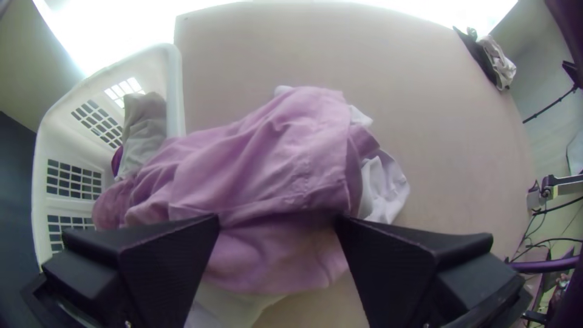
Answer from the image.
### Estimate the camera's range to the point at 230,200.
about 110 millimetres

### Which one is deeper in the image, the point at 444,127 or the point at 272,232?
the point at 444,127

### depth of the point at 426,81
about 309 millimetres

